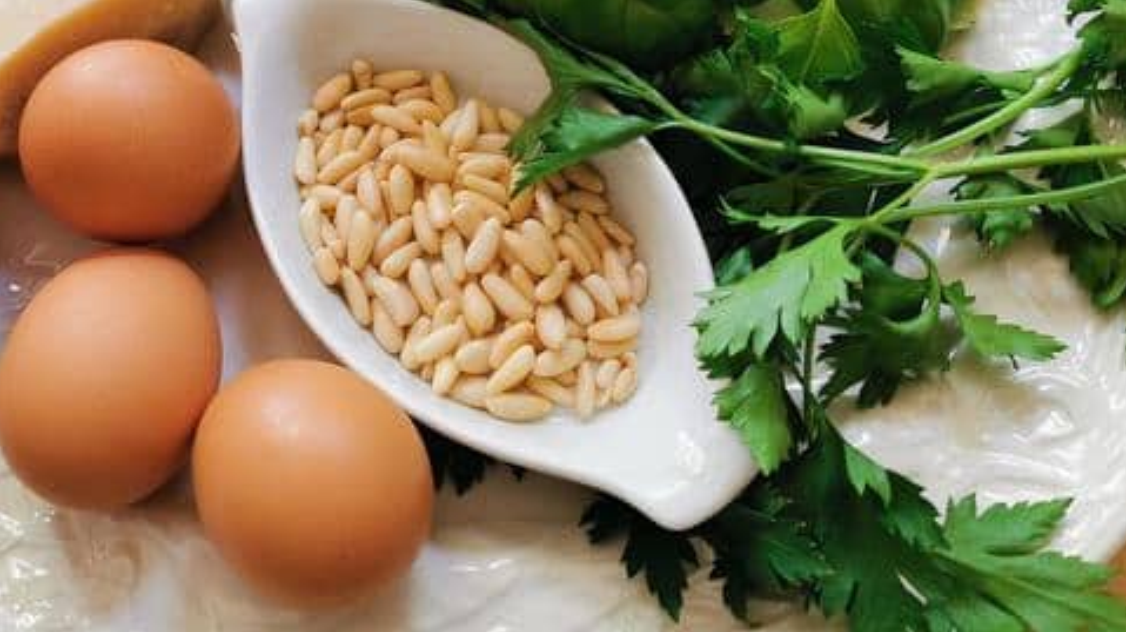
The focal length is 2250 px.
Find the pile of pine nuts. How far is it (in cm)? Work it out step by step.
Position in the image: (468, 247)
Edges: (313, 102), (628, 398)
Size in the image = √((628 - 313)² + (398 - 102)²) = 432 px
Actual size ≈ 9.3 cm
Distance from the camera = focal length × actual size / size in the image = 2250 × 9.3 / 432 = 48.4 cm
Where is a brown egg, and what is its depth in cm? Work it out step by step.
Position in the image: (106, 379)
Edges: (50, 499), (165, 254)
Size in the image = √((165 - 50)² + (499 - 254)²) = 271 px
Actual size ≈ 5.4 cm
Distance from the camera = focal length × actual size / size in the image = 2250 × 5.4 / 271 = 44.8 cm
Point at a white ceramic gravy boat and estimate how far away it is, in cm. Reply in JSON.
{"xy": [638, 184], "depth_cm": 48.1}
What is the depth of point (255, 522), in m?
0.429
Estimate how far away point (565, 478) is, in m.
0.455
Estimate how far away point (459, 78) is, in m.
0.509
